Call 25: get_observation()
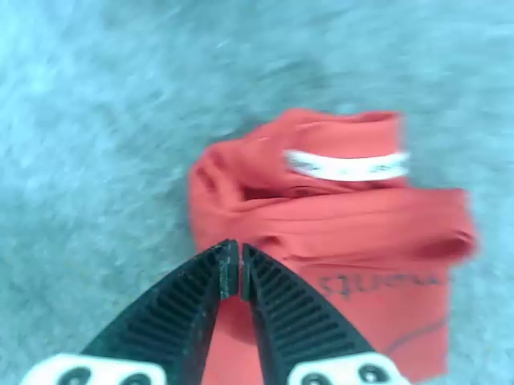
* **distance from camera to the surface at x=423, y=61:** 0.17 m
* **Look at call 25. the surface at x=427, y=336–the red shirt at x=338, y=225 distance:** 0.09 m
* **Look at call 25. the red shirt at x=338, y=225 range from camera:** 0.15 m
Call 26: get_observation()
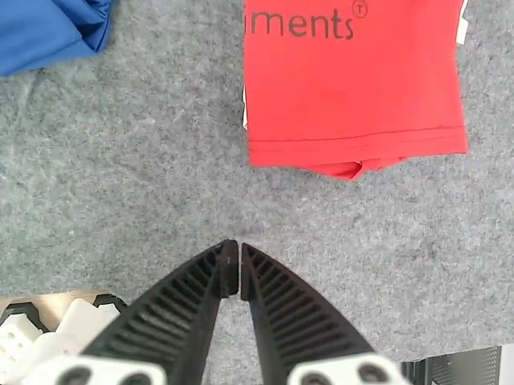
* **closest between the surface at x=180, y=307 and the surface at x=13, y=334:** The surface at x=180, y=307
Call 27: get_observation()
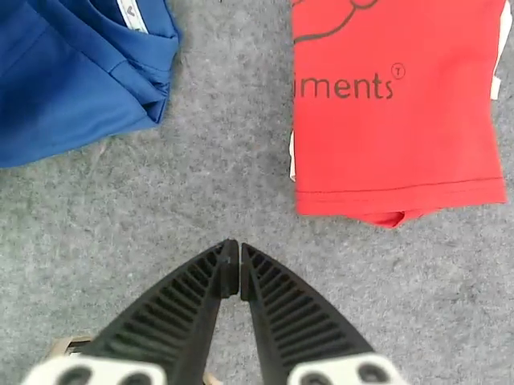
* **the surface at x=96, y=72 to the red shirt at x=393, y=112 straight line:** 0.19 m
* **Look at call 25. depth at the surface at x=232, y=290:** 0.12 m
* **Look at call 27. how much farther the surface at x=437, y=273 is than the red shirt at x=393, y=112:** 0.06 m
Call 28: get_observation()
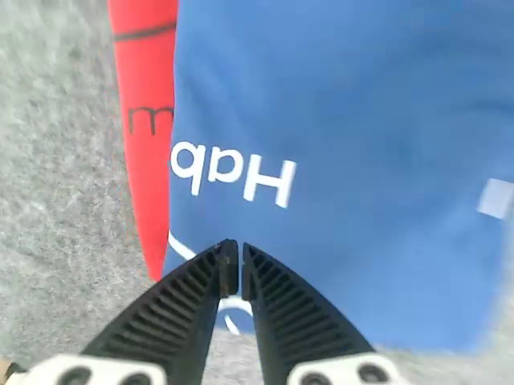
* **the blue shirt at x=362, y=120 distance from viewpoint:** 0.14 m
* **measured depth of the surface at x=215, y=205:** 0.15 m
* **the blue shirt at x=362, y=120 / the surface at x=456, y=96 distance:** 0.04 m
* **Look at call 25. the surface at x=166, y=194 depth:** 0.18 m
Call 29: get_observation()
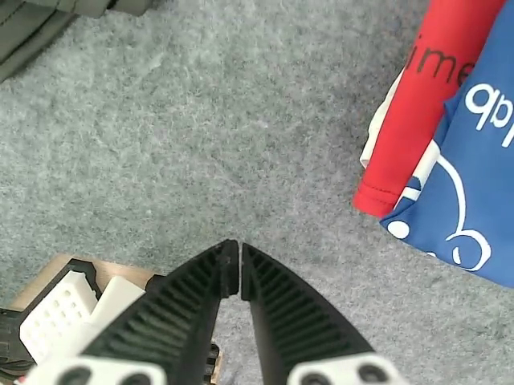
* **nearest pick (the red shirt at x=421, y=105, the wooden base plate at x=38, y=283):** The red shirt
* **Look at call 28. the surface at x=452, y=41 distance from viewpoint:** 0.13 m
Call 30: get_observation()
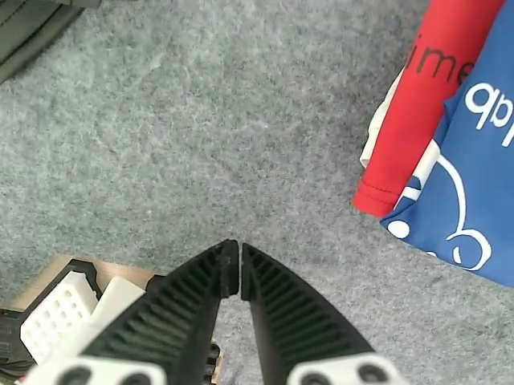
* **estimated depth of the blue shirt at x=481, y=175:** 0.17 m
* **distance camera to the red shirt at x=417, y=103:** 0.18 m
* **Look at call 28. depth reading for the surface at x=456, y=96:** 0.14 m
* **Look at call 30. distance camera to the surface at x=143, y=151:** 0.22 m
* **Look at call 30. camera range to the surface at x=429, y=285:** 0.27 m
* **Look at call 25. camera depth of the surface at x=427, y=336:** 0.19 m
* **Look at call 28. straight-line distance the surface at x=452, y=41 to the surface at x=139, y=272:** 0.20 m
